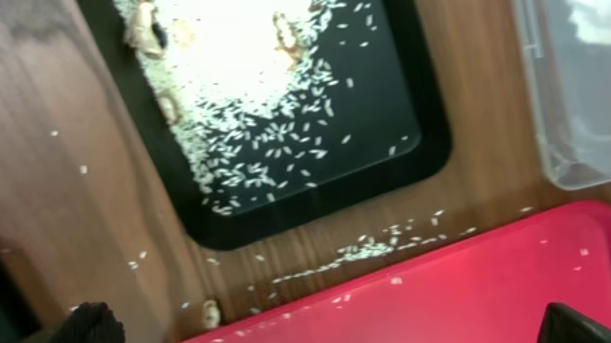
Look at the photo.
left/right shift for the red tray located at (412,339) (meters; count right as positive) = +0.070
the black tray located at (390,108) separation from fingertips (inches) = 9.5
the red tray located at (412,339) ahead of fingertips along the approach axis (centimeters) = 20.1
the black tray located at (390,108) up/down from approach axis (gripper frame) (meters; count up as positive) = -0.026
